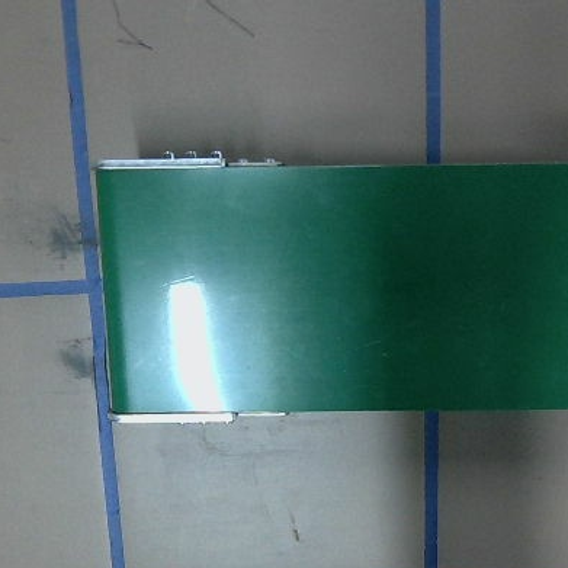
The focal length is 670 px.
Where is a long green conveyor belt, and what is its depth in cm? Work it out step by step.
Position in the image: (449, 286)
Edge pixels: (441, 166), (442, 408)
Size in the image = sqrt((442 - 441)^2 + (408 - 166)^2) = 242 px
True size ≈ 14.4 cm
Distance = focal length * true size / size in the image = 670 * 14.4 / 242 = 39.9 cm
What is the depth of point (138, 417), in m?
0.42
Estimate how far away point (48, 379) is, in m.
0.49
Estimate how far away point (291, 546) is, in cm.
50.9
